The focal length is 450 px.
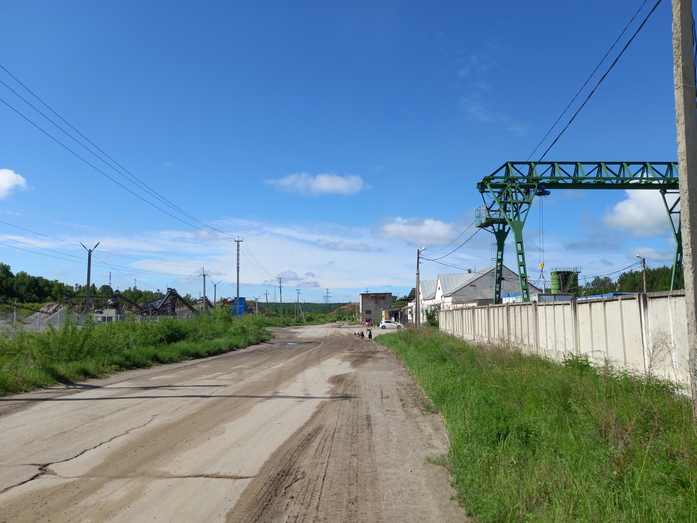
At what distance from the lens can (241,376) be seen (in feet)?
51.9

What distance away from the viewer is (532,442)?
6.12m

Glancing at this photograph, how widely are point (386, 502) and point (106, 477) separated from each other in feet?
11.2

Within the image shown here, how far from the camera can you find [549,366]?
34.6 feet

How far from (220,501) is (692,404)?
5.85m

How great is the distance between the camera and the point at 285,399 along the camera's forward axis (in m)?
11.4

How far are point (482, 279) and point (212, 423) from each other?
61502 millimetres

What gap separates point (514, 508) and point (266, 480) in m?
2.91

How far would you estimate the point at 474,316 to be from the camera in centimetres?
2335

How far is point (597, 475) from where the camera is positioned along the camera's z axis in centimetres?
484

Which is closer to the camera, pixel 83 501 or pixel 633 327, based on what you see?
pixel 83 501

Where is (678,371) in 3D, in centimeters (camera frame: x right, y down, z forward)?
(550, 183, 761)

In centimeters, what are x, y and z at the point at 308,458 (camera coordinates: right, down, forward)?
(-58, 286, 660)

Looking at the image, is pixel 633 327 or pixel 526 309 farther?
pixel 526 309

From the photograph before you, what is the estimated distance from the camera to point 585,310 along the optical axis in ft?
36.4

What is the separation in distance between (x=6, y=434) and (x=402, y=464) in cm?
648

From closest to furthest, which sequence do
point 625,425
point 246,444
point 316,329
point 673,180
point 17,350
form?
point 625,425 → point 246,444 → point 17,350 → point 673,180 → point 316,329

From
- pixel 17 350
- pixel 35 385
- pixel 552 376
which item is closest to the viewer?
pixel 552 376

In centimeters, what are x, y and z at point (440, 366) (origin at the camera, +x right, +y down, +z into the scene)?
(290, 330, 1431)

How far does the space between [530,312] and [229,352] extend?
1975 centimetres

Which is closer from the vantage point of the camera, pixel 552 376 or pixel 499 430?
pixel 499 430

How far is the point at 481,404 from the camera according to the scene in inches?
314

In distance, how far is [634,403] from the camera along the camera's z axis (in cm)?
640
